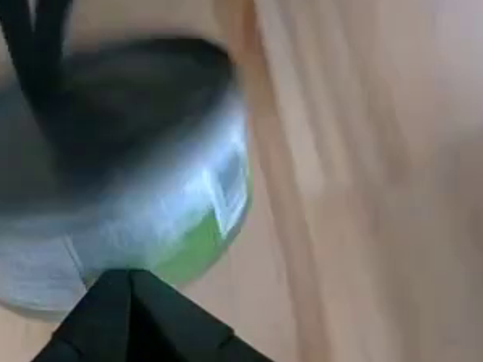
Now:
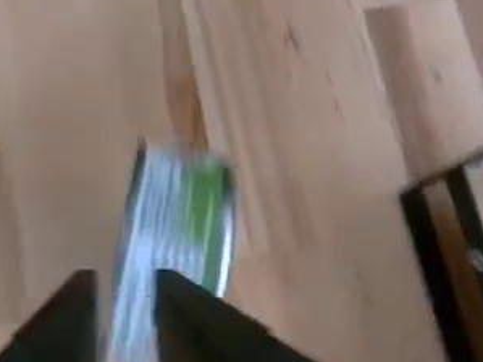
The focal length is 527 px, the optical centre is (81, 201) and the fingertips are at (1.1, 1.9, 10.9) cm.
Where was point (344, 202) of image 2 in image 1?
[451, 122]
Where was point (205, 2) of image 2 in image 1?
out of view
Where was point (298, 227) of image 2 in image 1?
[389, 153]
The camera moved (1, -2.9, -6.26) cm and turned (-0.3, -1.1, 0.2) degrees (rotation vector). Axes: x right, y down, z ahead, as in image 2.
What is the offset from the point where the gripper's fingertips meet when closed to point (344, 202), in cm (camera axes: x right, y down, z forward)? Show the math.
In image 1: (451, 122)
Lens distortion: small
With the camera's turn undone = (451, 122) rotated by (0.3, 1.1, -0.2) degrees = (466, 117)
Disparity in x = 466 - 344 = 122 px
Pixels from centre = 466 - 81 = 385 px
Depth = (focal length · move right - pixels from centre · move ahead) / disparity = (527 · 1 - 385 · (-6.26)) / 122 = (527 - (-2410.1)) / 122 = 2937.1 / 122 = 24.1 cm
Right of the camera = (x - centre x) · depth / focal length = (344 - 81) · 24.1 / 527 = 12.0 cm
Down from the camera = (y - centre y) · depth / focal length = (202 - 201) · 24.1 / 527 = 0.0 cm
Offset = (right, down, depth) - fingertips = (12.0, 0.0, 24.1) - (1.1, 1.9, 10.9) = (10.9, -1.9, 13.2) cm
Between the fingers? no
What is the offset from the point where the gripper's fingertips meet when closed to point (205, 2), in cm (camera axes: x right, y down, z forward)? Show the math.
In image 1: out of view, so can't triangulate
Depth by eye ≈ 26.9 cm
Right of the camera = (x - centre x) · depth / focal length = (205 - 81) · 26.9 / 527 = 6.3 cm
Down from the camera = (y - centre y) · depth / focal length = (2 - 201) · 26.9 / 527 = -10.2 cm
Offset = (right, down, depth) - fingertips = (6.3, -10.2, 26.9) - (1.1, 1.9, 10.9) = (5.2, -12.1, 16.0) cm
Between the fingers? no
